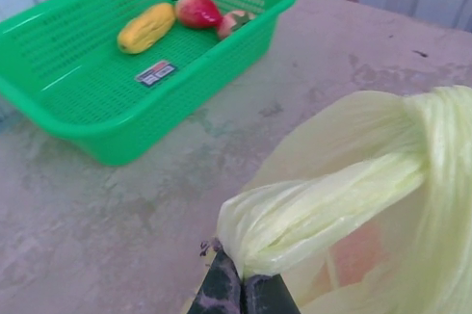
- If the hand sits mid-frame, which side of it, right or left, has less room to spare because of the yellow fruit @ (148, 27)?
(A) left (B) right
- (A) left
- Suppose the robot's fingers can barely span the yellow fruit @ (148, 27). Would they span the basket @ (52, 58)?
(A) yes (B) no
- (B) no
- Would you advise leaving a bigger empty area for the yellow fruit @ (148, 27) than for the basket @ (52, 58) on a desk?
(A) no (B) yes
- (A) no
